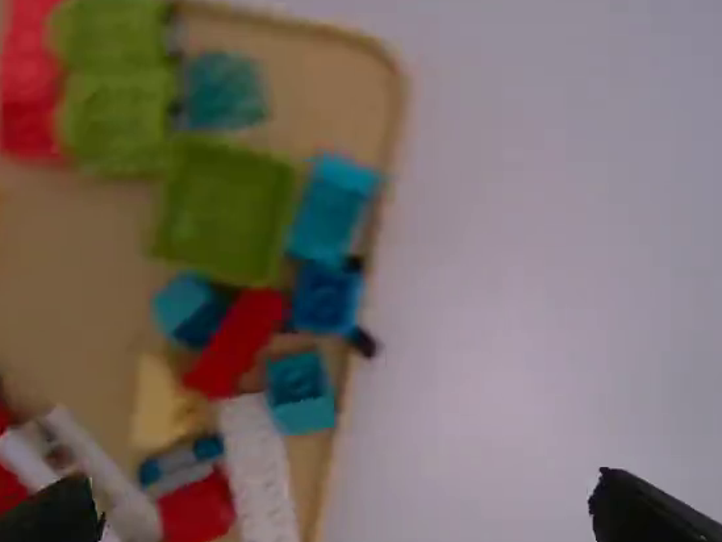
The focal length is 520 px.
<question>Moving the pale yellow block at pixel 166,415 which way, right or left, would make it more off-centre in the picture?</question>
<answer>Left.</answer>
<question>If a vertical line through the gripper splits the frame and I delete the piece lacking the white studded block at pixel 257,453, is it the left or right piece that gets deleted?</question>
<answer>Right.</answer>
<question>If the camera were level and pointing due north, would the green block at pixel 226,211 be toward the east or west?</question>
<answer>West.</answer>
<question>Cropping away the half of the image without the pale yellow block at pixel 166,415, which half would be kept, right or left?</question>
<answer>Left.</answer>
